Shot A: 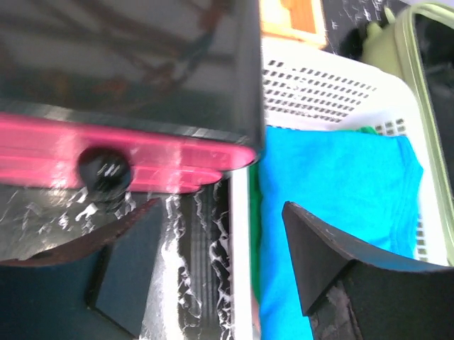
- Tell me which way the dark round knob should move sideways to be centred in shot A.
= right
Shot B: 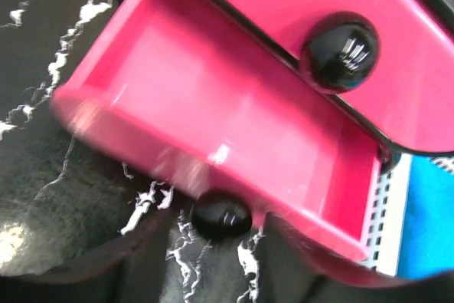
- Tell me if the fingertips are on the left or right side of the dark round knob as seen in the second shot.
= left
